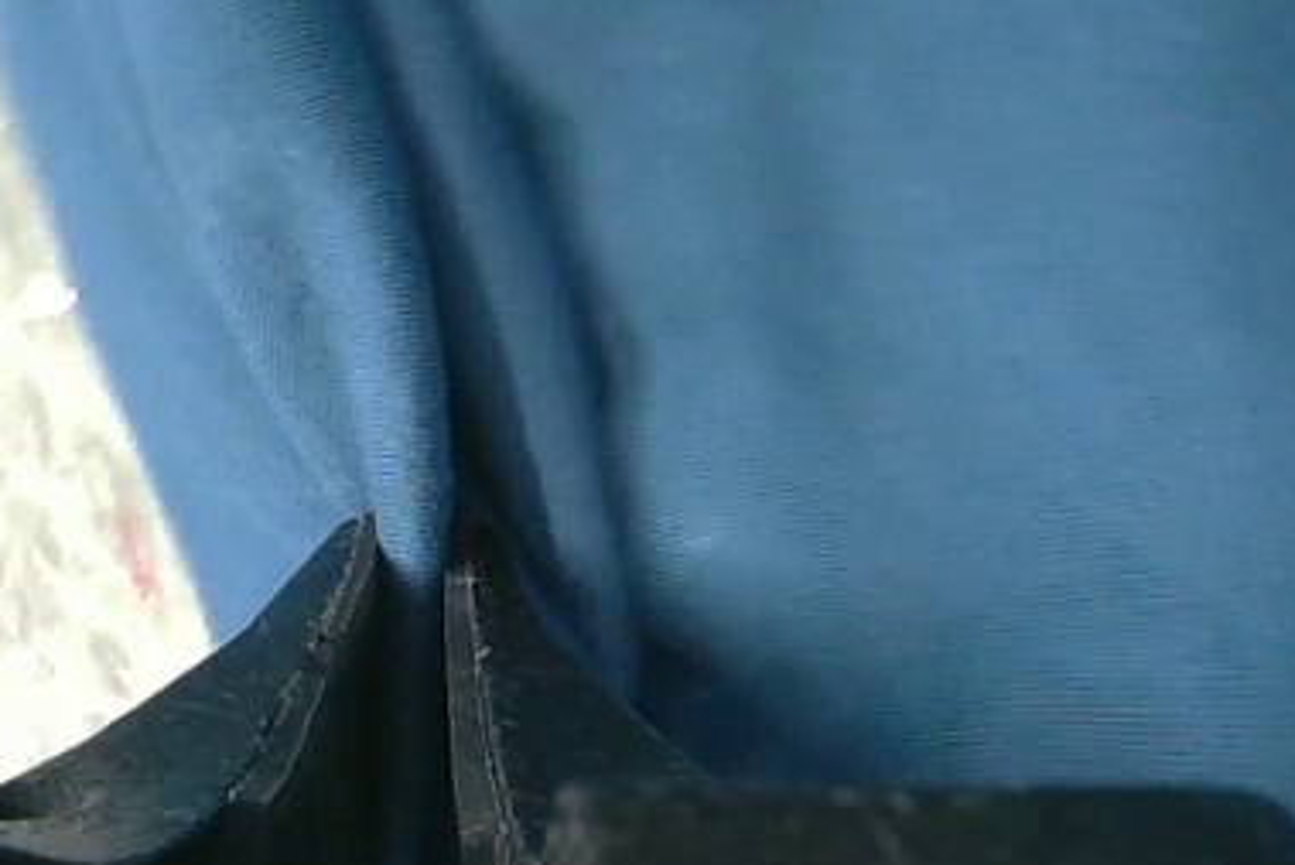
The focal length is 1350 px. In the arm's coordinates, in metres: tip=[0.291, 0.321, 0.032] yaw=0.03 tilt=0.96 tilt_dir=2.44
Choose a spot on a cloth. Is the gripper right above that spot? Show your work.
Cloth: pixel (814, 97)
Where the gripper would land: (446, 546)
Offset right in the image: about 0.041 m
Offset up in the image: about 0.052 m
Image right, in the arm's axes = (cos(yaw), sin(yaw)) = (cos(0.03), sin(0.03)) = (1.000, 0.030)
Image up, in the arm's axes = (-sin(yaw), cos(yaw)) = (-0.030, 1.000)
Move = offset right * image right + offset up * image up = 0.041 * (1.000, 0.030) + 0.052 * (-0.030, 1.000) = (0.039, 0.053) m
New position = tip + move = (0.291, 0.321) + (0.039, 0.053) = (0.330, 0.374) m
Distance to move = sqrt(0.039^2 + 0.053^2) = 0.066 m
Lined up (within 0.02 m)? 0.066 >= 0.02, so no
